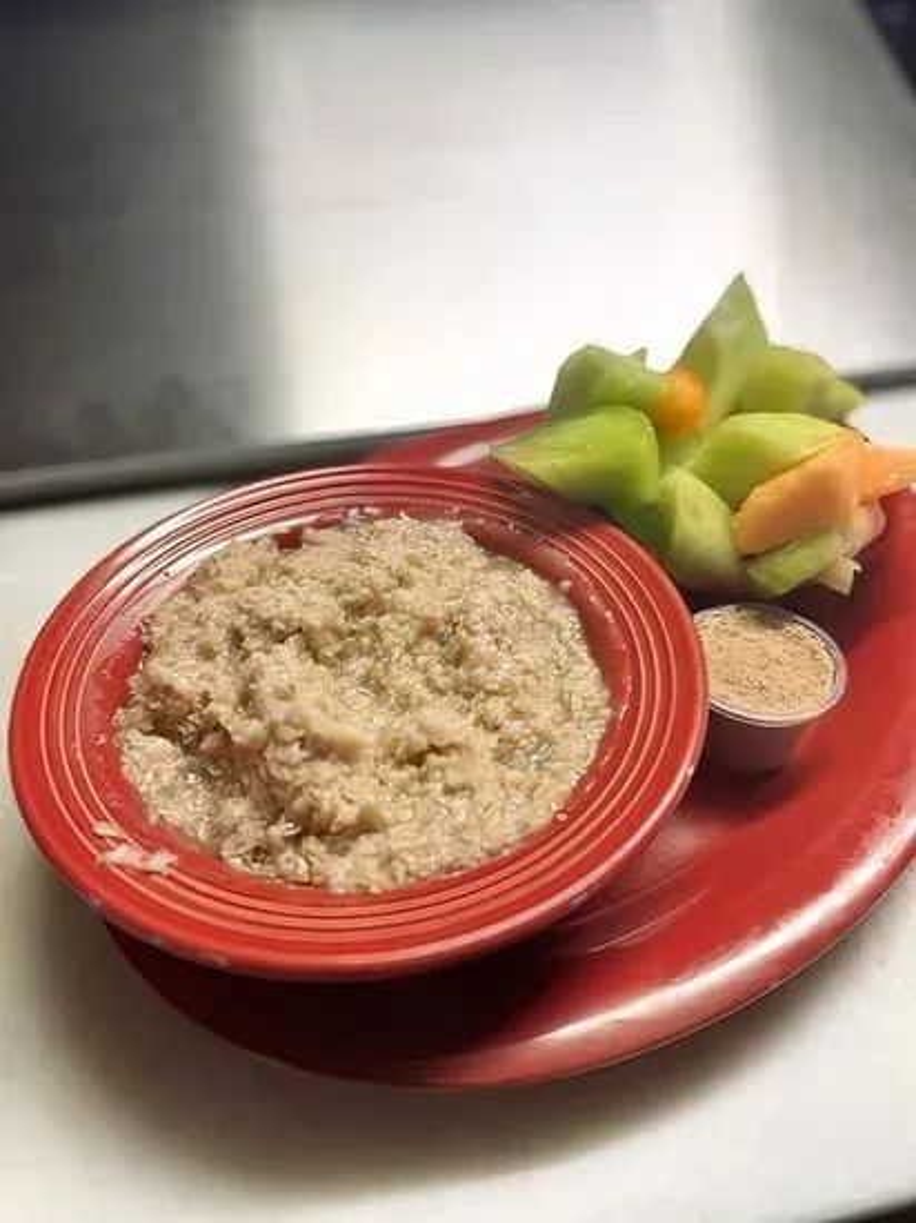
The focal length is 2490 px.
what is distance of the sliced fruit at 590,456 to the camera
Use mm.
About 686 mm
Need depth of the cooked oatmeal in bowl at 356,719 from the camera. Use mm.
About 630 mm
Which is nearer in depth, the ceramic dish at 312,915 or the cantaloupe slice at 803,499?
The ceramic dish
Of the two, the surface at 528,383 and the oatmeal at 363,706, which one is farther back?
The surface at 528,383
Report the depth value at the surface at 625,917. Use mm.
About 636 mm
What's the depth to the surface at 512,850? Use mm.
About 605 mm
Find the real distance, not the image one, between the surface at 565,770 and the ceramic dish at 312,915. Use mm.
About 77 mm
